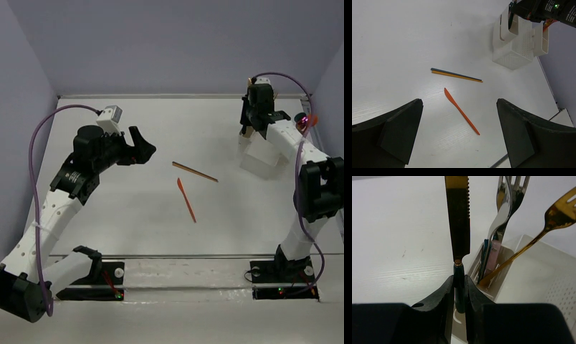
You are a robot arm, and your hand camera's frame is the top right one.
Query: Estimate how far from the lens the white perforated bin at 515,56 is.
Result: 19.6in
Query: From this vantage point, how far off is the point at 390,133?
Result: 3.4in
Query: Does the gap between the lens and the point at 402,104 exceed 8in?
Result: yep
Query: Is the point at 417,73 or is the point at 502,82 the farther one from the camera?
Result: the point at 502,82
